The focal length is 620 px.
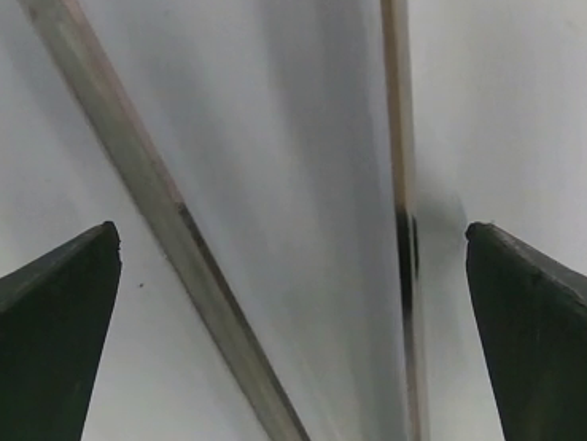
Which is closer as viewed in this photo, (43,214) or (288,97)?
(288,97)

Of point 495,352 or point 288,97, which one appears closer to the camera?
point 495,352

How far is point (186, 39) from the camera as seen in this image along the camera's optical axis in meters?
0.154

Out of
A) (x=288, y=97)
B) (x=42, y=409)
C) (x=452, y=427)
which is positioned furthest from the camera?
(x=452, y=427)

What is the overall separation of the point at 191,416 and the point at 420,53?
0.123 metres

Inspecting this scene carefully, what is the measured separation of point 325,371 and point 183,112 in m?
0.081

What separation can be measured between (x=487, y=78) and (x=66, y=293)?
0.341 ft

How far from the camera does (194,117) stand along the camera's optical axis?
160 millimetres

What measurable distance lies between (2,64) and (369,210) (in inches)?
4.18

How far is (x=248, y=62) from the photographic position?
153mm

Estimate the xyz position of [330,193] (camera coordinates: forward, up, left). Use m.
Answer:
(0.160, 0.007, -0.009)

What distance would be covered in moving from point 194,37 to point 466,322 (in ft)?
0.333

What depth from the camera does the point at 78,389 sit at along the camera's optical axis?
0.417 feet

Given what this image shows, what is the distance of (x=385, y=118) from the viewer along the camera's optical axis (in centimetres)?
15.2

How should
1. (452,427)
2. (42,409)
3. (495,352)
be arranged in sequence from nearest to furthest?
(42,409), (495,352), (452,427)

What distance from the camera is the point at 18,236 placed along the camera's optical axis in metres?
0.180

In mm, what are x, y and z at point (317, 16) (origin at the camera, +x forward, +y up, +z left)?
(147, 49, -6)

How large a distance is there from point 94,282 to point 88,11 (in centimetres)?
7.1

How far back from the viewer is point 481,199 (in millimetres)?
154

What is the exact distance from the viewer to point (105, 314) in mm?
142

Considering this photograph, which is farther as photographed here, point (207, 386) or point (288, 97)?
point (207, 386)

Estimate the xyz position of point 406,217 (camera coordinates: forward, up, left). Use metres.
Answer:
(0.159, 0.001, -0.029)

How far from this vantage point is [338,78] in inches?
5.94
